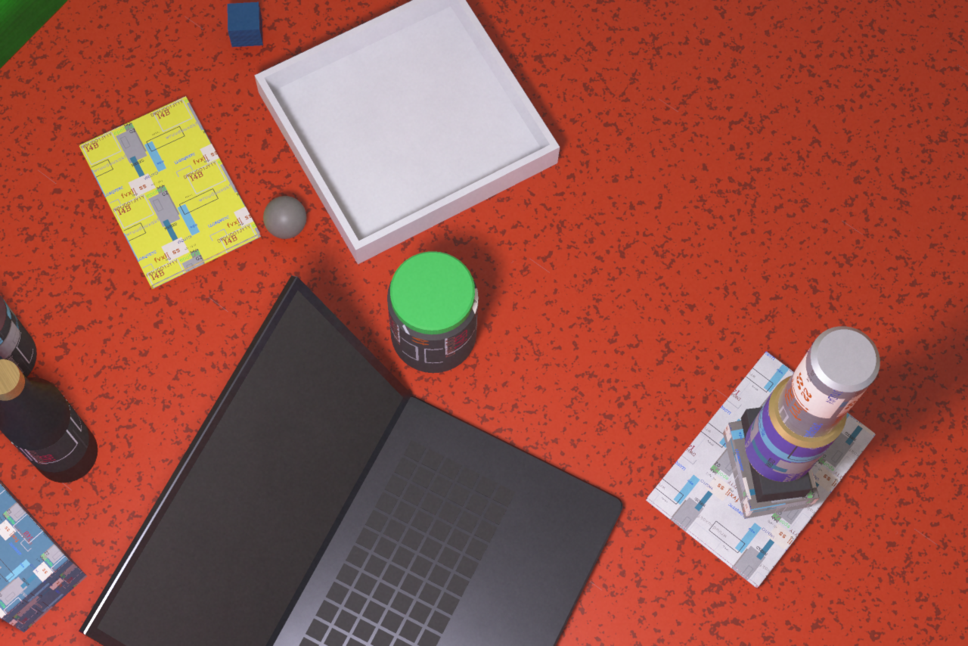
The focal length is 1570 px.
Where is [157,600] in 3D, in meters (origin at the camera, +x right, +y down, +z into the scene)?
(-0.270, 0.230, 1.298)

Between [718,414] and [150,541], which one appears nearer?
[150,541]

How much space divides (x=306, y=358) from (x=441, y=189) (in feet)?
0.959

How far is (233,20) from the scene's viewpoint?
1621 millimetres

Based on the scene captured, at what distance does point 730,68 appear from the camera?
1.651 m

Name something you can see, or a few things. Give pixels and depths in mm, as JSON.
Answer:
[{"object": "can", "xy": [828, 381], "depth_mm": 1183}, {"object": "tray", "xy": [406, 122], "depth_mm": 1618}]

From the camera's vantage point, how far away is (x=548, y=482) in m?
1.480

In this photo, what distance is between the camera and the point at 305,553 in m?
1.431

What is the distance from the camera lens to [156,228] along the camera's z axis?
1564mm

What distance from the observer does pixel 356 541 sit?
4.777 ft

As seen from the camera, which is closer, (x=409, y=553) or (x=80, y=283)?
(x=409, y=553)

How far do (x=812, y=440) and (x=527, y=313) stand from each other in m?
0.354

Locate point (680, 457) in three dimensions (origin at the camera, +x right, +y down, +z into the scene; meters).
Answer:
(0.187, 0.128, 1.492)

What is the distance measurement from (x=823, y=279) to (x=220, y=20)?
26.94 inches

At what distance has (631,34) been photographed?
5.454ft

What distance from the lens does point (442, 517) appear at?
1.465 meters

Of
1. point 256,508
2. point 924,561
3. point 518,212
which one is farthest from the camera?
point 518,212

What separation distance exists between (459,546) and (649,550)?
0.179m
